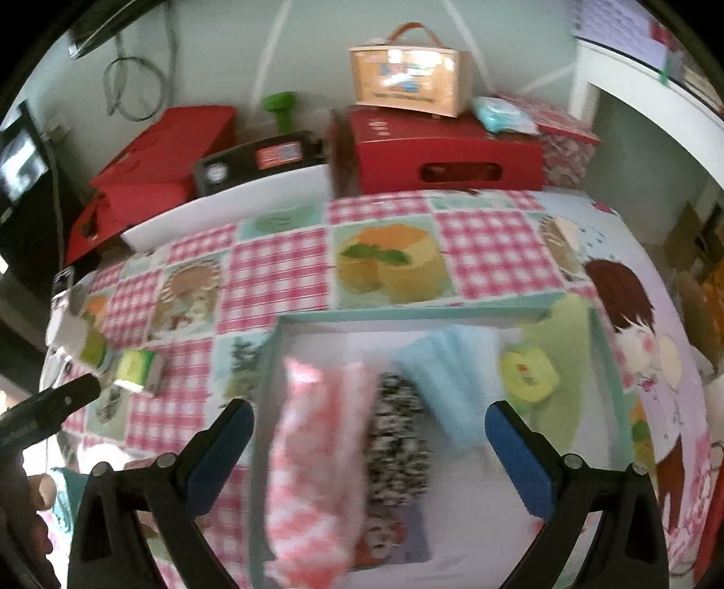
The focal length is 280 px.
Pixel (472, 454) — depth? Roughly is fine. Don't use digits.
one hundred seventy-eight millimetres

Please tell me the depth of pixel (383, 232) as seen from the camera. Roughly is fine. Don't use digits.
two hundred ninety-nine millimetres

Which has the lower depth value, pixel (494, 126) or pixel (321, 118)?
pixel (494, 126)

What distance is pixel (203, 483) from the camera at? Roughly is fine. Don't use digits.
sixty-two millimetres

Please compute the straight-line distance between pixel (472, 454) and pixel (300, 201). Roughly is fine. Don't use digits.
three hundred seventy-six millimetres

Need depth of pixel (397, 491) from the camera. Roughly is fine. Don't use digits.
one hundred forty-five millimetres

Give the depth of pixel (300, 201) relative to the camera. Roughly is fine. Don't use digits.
three hundred seventy-one millimetres

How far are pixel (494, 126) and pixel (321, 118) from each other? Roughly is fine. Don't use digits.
three hundred eighty millimetres

